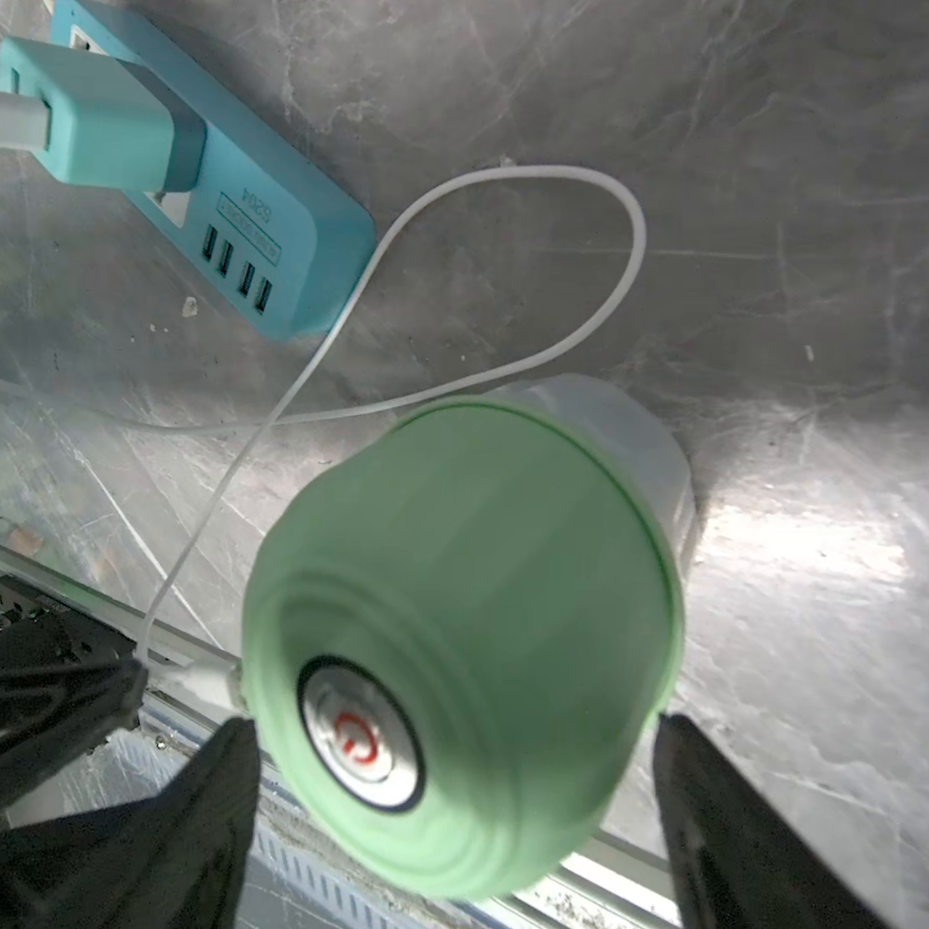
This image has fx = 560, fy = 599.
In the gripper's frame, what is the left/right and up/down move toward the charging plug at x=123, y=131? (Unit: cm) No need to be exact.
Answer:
left by 10 centimetres / up by 9 centimetres
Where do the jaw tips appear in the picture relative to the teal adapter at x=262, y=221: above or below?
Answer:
below
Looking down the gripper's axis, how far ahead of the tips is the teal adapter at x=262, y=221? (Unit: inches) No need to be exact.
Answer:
6 inches
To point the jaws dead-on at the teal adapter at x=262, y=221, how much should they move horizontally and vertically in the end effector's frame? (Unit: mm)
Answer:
left by 64 millimetres / up by 62 millimetres
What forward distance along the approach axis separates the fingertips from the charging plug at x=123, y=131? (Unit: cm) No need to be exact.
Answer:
13 centimetres
